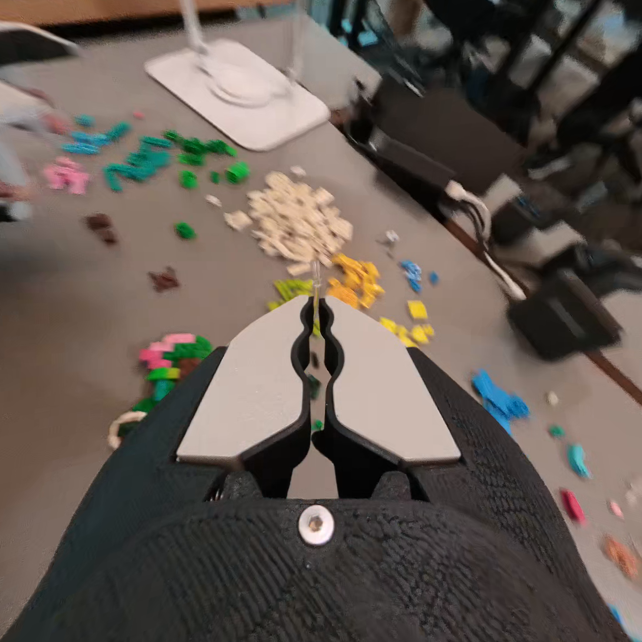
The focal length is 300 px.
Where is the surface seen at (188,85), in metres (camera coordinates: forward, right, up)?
(0.409, -0.185, 0.327)

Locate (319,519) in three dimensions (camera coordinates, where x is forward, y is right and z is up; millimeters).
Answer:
(52, 0, -34)

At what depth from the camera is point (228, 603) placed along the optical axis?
0.138 ft

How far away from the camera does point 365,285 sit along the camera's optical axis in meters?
0.314

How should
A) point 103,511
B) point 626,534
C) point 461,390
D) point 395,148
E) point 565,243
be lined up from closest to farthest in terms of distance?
point 103,511 < point 461,390 < point 626,534 < point 395,148 < point 565,243

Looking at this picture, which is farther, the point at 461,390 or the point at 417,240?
the point at 417,240

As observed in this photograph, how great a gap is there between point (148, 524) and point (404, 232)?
0.375 m

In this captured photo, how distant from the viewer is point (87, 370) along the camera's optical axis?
0.240 m

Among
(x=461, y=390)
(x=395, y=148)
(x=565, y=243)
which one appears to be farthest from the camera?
(x=565, y=243)

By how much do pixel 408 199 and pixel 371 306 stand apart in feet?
0.590

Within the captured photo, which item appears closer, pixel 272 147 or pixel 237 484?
pixel 237 484

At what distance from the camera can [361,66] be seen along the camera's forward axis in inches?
20.68

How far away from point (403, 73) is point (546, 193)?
0.913 ft

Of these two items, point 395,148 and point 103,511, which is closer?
point 103,511

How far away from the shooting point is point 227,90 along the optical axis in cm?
40.8

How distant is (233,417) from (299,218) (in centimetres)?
30.0

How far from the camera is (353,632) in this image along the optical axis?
40 mm

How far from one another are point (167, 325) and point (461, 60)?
7.520 feet

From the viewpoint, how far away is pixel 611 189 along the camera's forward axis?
1.795 metres

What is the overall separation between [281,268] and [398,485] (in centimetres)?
27.7

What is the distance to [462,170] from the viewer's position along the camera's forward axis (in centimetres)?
42.8

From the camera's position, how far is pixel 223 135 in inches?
15.21

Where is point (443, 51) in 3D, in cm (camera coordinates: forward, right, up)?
(173.7, 71.7, 158.3)
